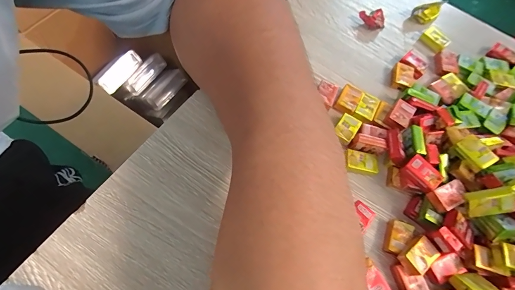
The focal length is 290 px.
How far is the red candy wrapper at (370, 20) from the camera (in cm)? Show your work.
Edge pixels: (359, 17), (384, 17)
Physical span ≈ 2.7 cm
Apparent span = 384 - 359 = 25 px
Depth = focal length × physical span / apparent span = 290 × 2.7 / 25 = 31.3 cm
